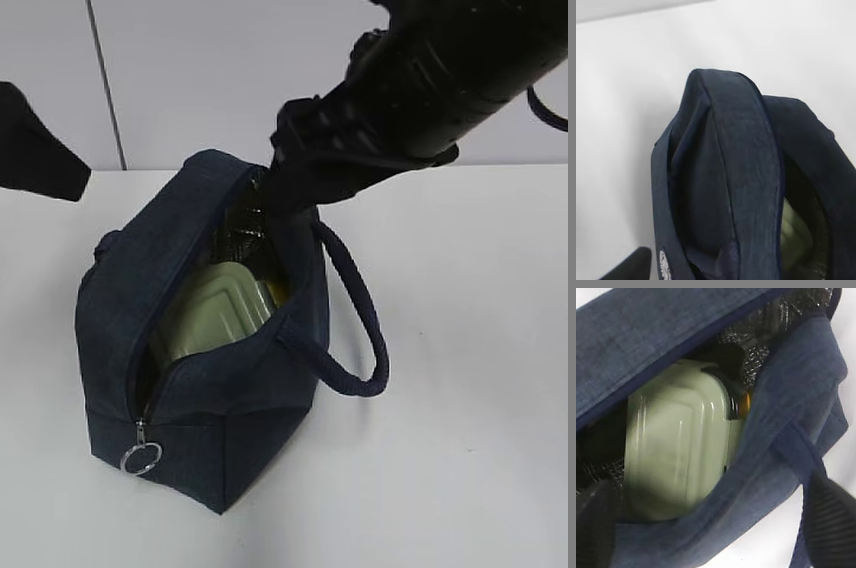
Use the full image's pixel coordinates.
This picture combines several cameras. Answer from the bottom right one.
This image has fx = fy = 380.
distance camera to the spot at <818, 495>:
11 cm
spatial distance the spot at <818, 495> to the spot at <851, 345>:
31 cm
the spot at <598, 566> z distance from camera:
10 cm
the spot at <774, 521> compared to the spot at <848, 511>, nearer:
The spot at <848, 511>
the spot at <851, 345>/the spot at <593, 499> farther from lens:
The spot at <851, 345>
